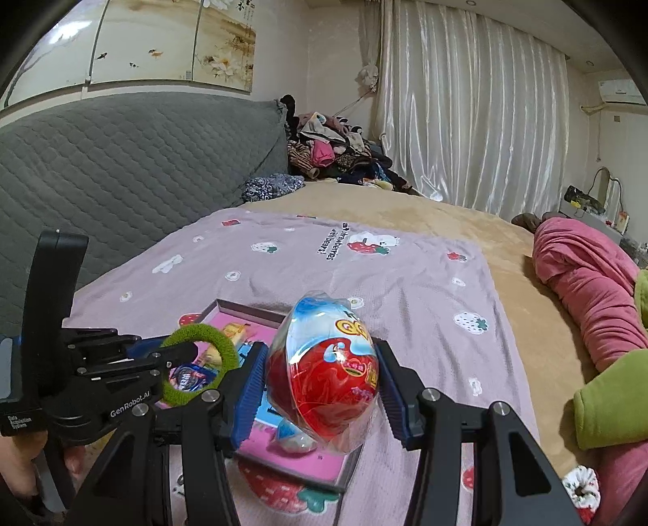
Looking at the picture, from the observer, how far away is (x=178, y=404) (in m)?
0.143

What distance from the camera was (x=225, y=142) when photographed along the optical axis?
0.995 m

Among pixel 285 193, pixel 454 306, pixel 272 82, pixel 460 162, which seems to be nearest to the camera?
pixel 454 306

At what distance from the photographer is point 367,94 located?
6.367 feet

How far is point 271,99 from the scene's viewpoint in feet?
5.137

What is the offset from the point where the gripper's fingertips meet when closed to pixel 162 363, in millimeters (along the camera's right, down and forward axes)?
(-114, 21, 14)

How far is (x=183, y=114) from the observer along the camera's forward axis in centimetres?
73.2

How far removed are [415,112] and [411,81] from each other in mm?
339

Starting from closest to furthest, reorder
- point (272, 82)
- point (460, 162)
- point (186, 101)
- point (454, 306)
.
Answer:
point (454, 306)
point (186, 101)
point (272, 82)
point (460, 162)

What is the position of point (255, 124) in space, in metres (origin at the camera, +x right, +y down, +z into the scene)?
(-0.380, -0.912, 1.188)

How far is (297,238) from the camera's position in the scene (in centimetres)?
70.3

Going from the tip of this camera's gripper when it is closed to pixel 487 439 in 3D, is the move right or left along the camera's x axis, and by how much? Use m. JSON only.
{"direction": "right", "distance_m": 0.050}

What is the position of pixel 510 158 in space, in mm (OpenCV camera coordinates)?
(1894, -1249, 1712)

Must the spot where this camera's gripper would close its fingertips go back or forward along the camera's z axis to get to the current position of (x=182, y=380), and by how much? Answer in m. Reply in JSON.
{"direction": "forward", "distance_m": 0.154}

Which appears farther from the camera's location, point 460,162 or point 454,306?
point 460,162

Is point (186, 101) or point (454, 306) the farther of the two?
point (186, 101)

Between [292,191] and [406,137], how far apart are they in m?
1.432

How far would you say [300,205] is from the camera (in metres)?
1.043

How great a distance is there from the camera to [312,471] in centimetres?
21.9

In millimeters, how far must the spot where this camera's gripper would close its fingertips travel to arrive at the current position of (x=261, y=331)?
298

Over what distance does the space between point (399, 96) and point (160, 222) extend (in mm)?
2225

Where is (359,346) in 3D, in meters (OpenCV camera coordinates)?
(0.015, 0.025, 0.094)

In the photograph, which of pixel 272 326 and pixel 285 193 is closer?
pixel 272 326

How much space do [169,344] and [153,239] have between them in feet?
2.463

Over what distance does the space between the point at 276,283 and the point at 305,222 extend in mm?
367

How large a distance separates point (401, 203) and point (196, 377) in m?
1.169

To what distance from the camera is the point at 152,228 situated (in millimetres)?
717
